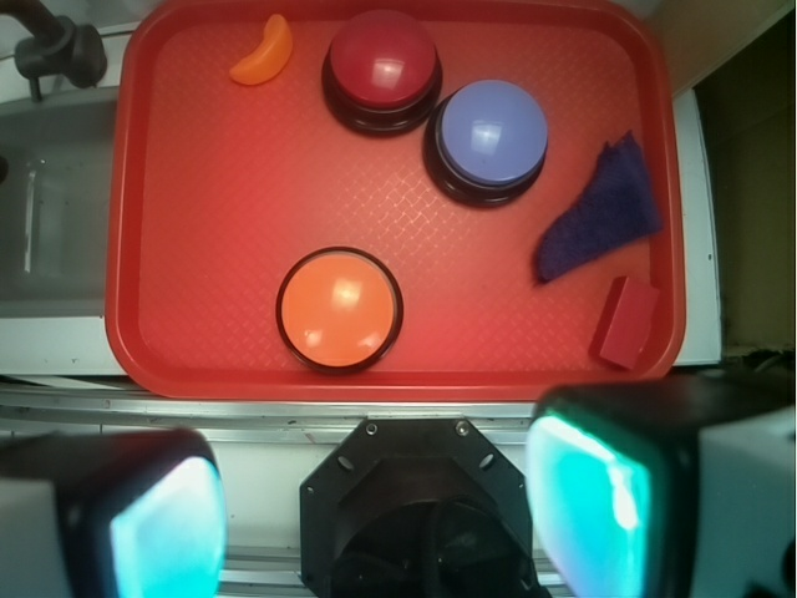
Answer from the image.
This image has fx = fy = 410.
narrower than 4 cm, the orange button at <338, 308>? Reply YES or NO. NO
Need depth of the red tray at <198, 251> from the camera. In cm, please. I'd estimate 29.4 cm.
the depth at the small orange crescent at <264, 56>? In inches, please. It's about 11.5 in away.
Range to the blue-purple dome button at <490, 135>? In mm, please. Its depth is about 268 mm.
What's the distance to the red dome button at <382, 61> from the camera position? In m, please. Estimated at 0.268 m.
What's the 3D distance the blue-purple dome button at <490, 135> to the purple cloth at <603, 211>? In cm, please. It comes to 9.7 cm.
